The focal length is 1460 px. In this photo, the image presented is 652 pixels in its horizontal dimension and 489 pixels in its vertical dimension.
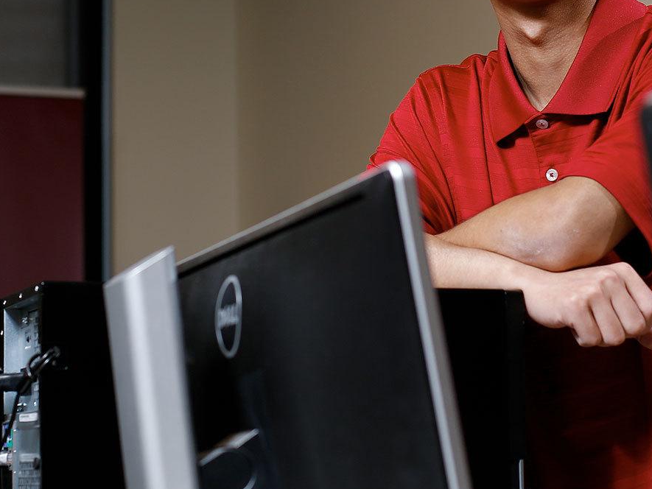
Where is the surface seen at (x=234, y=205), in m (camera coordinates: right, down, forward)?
(-0.36, -0.15, 5.78)

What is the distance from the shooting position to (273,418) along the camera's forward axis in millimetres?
1031

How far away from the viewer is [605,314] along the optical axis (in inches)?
45.2

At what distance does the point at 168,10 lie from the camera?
5.76 metres

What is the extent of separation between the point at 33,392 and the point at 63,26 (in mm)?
4639

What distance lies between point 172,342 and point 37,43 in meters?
4.95

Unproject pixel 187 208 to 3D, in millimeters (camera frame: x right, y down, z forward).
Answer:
(-537, -142, 5722)

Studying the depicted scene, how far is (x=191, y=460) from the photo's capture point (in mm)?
1045

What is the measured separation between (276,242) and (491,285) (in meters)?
0.28

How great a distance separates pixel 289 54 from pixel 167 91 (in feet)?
2.27

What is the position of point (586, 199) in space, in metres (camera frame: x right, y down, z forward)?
(0.23, -0.04, 1.28)

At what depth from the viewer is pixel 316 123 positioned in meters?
4.94

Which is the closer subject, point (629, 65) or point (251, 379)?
point (251, 379)

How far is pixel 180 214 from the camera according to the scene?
5708 millimetres

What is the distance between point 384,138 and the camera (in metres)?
1.71

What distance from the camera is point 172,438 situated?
3.43 feet

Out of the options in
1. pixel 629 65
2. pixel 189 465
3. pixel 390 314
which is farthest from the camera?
pixel 629 65

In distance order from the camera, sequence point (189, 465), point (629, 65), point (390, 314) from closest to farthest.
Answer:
1. point (390, 314)
2. point (189, 465)
3. point (629, 65)

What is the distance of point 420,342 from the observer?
0.86 metres

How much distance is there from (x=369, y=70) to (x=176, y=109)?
1.47 meters

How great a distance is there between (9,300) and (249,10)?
4337 mm

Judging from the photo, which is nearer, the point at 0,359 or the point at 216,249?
the point at 216,249
